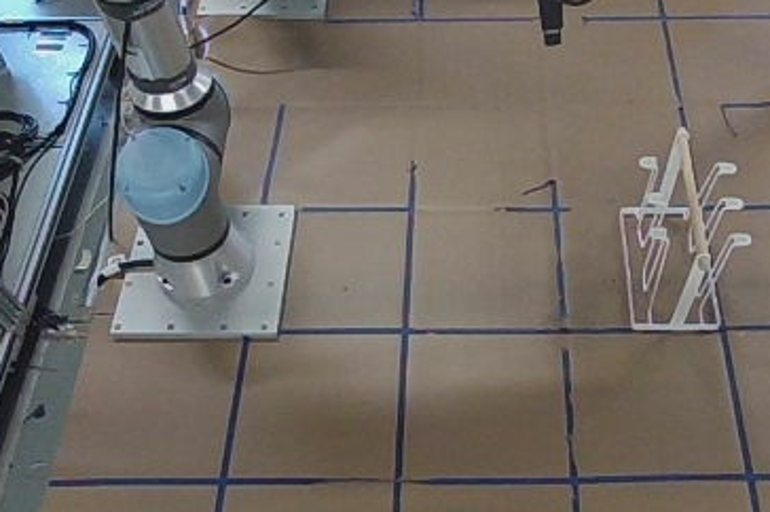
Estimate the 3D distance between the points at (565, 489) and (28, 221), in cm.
183.2
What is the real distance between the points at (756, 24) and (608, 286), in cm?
70.7
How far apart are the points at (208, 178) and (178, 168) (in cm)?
3.9
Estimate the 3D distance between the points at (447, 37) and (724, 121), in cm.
55.1
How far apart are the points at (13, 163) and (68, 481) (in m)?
1.576
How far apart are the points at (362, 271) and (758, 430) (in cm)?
64.0
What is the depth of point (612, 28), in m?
1.523
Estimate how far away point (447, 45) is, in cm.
150.2
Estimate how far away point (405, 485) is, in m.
1.059
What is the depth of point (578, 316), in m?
1.190
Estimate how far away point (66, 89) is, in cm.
239.3
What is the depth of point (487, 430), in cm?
110.0
